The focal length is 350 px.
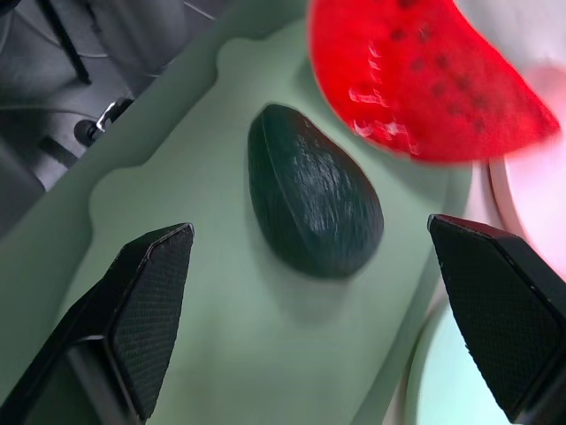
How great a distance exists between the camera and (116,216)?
154 millimetres

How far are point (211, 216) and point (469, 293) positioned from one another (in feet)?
0.395

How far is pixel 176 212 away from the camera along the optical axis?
165 millimetres

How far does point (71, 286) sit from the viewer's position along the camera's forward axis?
143mm

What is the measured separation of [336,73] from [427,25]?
0.050m

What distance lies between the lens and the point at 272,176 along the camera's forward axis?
159 mm

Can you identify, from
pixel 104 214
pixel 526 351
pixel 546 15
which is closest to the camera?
pixel 526 351

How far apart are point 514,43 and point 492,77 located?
21.0cm

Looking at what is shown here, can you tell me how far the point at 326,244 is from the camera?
151 mm

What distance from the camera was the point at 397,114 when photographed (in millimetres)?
201

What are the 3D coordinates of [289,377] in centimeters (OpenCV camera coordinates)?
(0.5, 8.2, 17.3)

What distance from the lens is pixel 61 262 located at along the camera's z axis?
0.468 ft

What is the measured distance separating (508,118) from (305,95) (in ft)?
0.371

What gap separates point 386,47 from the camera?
0.181 m

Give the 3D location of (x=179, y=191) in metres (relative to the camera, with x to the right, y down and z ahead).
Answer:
(-0.048, -0.010, 0.168)

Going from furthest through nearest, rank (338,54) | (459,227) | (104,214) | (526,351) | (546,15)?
(546,15)
(338,54)
(104,214)
(459,227)
(526,351)

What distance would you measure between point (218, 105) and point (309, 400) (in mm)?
159

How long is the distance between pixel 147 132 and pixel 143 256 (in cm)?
11.3

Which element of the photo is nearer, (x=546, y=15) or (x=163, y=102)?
(x=163, y=102)

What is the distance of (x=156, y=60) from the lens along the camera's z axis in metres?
0.463

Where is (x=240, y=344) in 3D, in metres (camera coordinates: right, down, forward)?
(-0.018, 0.063, 0.165)

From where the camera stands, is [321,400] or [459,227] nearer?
[459,227]

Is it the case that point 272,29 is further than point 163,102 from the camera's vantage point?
Yes
